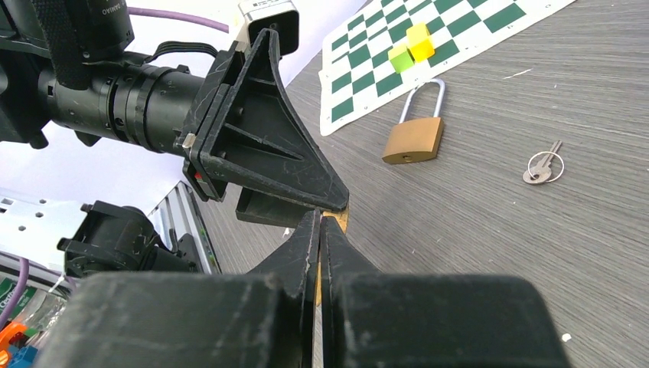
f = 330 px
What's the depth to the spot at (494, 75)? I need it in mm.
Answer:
I'd say 336 millimetres.
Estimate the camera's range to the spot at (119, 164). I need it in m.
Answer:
Approximately 0.633 metres.
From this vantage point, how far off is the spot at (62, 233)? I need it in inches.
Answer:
I'd say 13.2 inches.
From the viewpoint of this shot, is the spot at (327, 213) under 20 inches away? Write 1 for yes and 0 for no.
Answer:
1
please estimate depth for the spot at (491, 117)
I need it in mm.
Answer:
About 308 millimetres from the camera.
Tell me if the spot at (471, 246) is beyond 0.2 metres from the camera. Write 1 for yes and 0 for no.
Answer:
1
